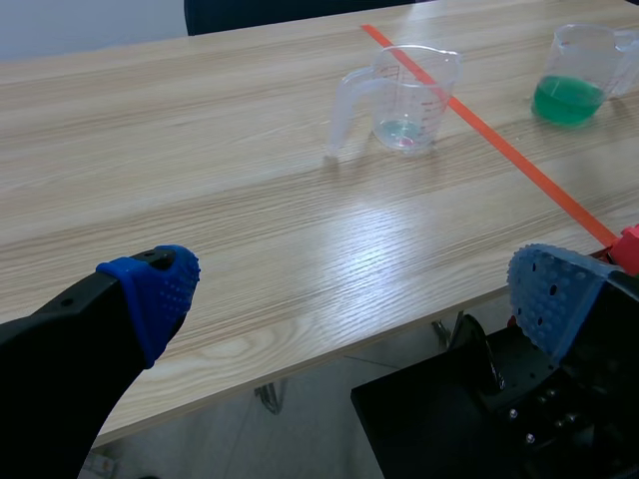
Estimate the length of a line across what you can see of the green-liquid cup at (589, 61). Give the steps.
Real size ≈ 11.1 cm
Edges: (579, 123), (595, 25)
Size in pixels = √((595 − 579)² + (123 − 25)²) = 99 px
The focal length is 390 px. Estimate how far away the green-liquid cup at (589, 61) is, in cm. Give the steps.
Depth = focal length × real size / size in pixels = 390 × 11.1 / 99 = 43.7 cm
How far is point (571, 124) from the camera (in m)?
0.480
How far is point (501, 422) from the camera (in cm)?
47.0
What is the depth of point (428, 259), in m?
0.347
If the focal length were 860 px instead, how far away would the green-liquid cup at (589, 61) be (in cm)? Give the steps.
Depth = focal length × real size / size in pixels = 860 × 11.1 / 99 = 96.4 cm
